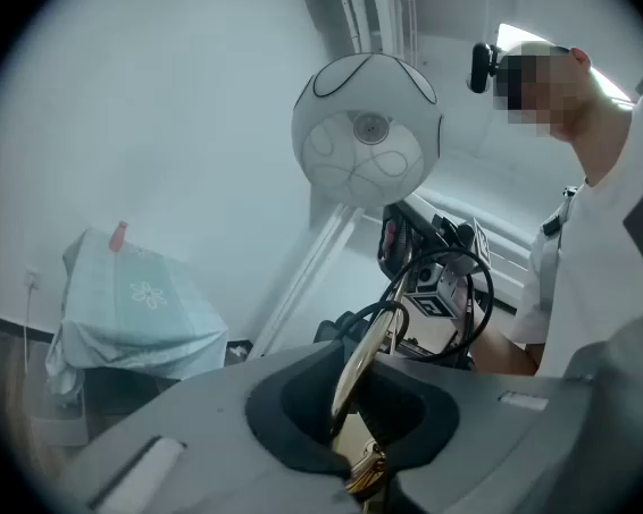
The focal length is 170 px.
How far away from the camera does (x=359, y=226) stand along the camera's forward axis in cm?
167.9

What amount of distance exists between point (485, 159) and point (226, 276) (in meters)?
2.911

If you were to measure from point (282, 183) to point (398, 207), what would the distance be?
1197 millimetres

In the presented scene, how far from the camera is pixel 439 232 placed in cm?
19.3

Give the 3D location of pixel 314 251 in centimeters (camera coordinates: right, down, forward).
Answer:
(-8.0, -6.1, 183.5)

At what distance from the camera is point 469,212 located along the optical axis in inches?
47.14

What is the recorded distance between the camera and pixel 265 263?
4.777 ft

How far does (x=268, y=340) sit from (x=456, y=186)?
2.633m

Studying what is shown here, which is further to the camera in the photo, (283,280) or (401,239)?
(283,280)

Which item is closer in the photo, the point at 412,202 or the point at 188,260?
the point at 412,202

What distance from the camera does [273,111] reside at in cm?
86.8

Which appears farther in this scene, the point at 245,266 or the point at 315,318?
the point at 315,318

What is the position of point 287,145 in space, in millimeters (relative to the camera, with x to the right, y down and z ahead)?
(-252, -792, 1090)

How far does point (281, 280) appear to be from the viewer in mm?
1734

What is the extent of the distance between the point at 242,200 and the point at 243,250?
0.368 meters

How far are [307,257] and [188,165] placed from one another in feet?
4.429

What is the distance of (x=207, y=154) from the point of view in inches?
28.94

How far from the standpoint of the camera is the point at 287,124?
39.13 inches

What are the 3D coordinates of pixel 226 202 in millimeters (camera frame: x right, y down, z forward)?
(-578, -325, 953)

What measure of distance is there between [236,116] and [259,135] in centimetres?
18.7

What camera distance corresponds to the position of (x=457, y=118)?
1.202 m

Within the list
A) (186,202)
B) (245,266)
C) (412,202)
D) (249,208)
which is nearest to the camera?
(412,202)

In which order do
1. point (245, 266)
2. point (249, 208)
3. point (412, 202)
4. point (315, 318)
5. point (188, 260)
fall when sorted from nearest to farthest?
point (412, 202), point (188, 260), point (249, 208), point (245, 266), point (315, 318)
